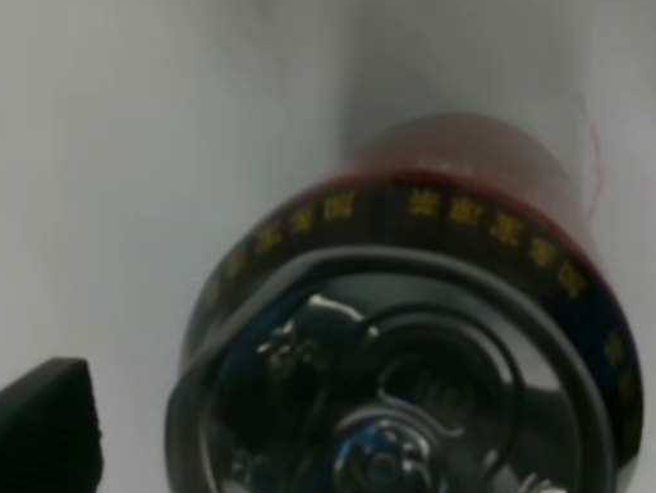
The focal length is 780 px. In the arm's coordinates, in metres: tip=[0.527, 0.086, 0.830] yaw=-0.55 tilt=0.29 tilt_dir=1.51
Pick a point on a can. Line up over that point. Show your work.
Can: at (408, 338)
Where the gripper would land: (414, 416)
Gap right in the picture ≈ 0.001 m
Gap up in the picture ≈ 0.021 m
Picture right, in the arm's axes = (cos(yaw), sin(yaw)) = (cos(-0.55), sin(-0.55)) = (0.853, -0.523)
Picture up, in the arm's axes = (-sin(yaw), cos(yaw)) = (0.523, 0.853)
Move = gap right * picture right + gap up * picture up = 0.001 * (0.853, -0.523) + 0.021 * (0.523, 0.853) = (0.012, 0.017) m
Goal = tip + move = (0.527, 0.086) + (0.012, 0.017) = (0.539, 0.103) m
Distance to move = sqrt(0.012^2 + 0.017^2) = 0.021 m
Already lined up (within 0.02 m)? 0.021 >= 0.02, so no
